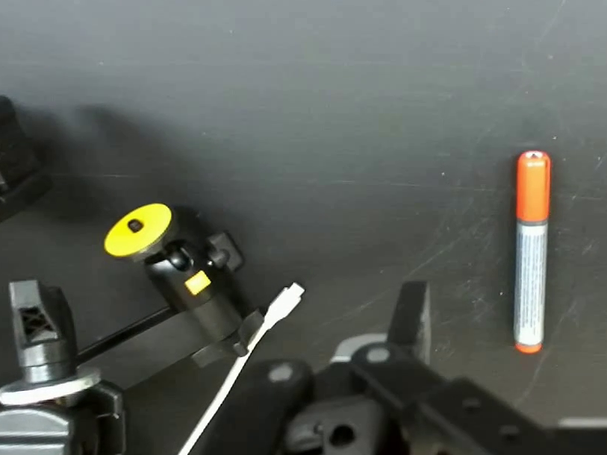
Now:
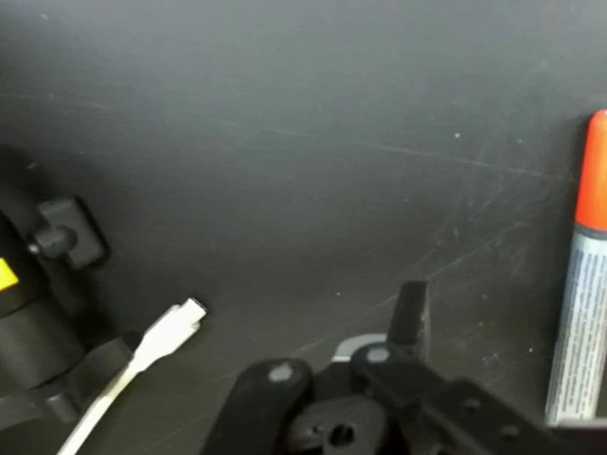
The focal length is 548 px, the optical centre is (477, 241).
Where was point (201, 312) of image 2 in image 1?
[301, 290]
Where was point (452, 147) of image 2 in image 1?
[441, 180]
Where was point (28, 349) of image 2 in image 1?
[217, 319]
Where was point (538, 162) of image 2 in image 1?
[492, 183]
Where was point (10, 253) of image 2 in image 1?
[202, 267]
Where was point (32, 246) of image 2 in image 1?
[209, 262]
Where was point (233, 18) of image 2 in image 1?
[310, 123]
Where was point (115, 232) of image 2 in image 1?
[247, 248]
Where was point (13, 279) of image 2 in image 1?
[208, 281]
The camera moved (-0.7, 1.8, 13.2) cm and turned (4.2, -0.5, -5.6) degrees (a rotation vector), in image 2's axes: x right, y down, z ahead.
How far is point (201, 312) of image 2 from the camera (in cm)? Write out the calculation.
Same point in image 1: (301, 290)
Lens distortion: small
Corrected for the turn = (301, 290) rotated by (-4.2, 0.5, 5.6) degrees = (299, 313)
Parallax in x = 299 − 201 = 98 px
Pixels from centre = 299 − 477 = -178 px
Depth = (focal length × move right − pixels from centre × move ahead) ÷ parallax = (548 × (-0.7) − (-178) × 13.2) ÷ 98 = (-383.6 − (-2349.6)) ÷ 98 = 1966 ÷ 98 = 20.1 cm
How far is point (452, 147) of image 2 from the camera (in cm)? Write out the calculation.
Same point in image 1: (441, 180)
Lens distortion: small
Corrected for the turn = (441, 180) rotated by (-4.2, 0.5, 5.6) degrees = (450, 217)
Parallax in y = 217 − 147 = 70 px
Pixels from centre = 217 − 241 = -24 px
Depth = (focal length × move down − pixels from centre × move ahead) ÷ parallax = (548 × 1.8 − (-24) × 13.2) ÷ 70 = (986.4 − (-316.8)) ÷ 70 = 1303.2 ÷ 70 = 18.6 cm
